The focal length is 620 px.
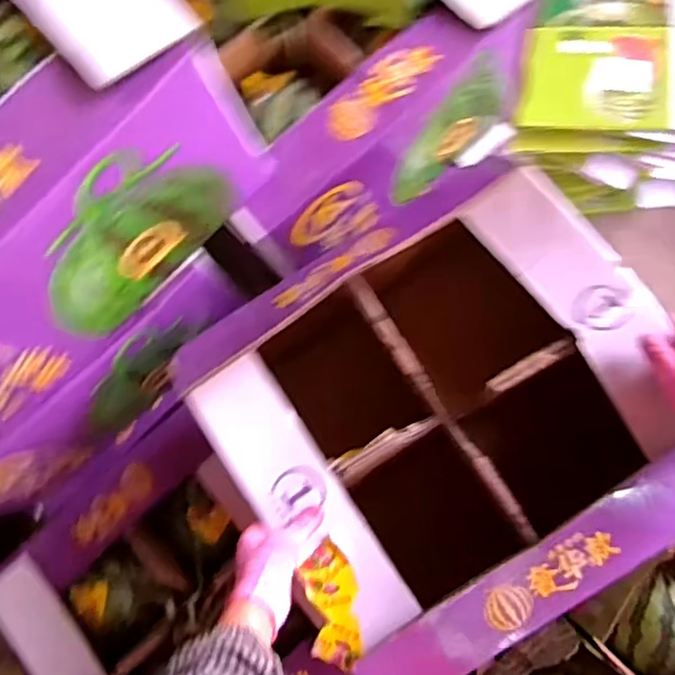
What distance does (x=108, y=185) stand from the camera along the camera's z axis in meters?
0.516

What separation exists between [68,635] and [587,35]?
1.405 meters

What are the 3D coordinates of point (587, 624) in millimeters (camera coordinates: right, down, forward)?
(440, 506, 1025)

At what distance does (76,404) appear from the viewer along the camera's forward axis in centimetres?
73.7

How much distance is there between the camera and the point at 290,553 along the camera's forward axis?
585mm

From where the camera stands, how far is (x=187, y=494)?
89.3 cm

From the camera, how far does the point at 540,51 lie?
1.320 metres

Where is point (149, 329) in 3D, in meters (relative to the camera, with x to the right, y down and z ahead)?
(-0.216, -0.007, 0.735)

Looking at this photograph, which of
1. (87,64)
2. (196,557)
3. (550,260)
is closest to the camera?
(87,64)

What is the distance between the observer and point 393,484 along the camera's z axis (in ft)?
2.465

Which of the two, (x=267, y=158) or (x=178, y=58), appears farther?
(x=267, y=158)

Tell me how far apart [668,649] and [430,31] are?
994 mm

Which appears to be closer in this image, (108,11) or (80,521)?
(108,11)

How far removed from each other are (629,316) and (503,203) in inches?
6.95

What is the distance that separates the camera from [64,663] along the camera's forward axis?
85.9 centimetres

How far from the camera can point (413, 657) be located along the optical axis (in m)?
0.546

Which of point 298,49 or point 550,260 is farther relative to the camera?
point 298,49

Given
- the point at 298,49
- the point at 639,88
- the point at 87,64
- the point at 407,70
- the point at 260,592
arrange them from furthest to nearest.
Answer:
the point at 639,88, the point at 298,49, the point at 407,70, the point at 260,592, the point at 87,64

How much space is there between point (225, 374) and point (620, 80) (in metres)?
1.033

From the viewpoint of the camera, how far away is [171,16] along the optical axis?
493 millimetres

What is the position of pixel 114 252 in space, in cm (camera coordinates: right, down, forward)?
(-20.4, -7.7, 59.1)

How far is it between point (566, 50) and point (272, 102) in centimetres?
82.7

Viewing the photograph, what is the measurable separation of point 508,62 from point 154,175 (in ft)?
1.666
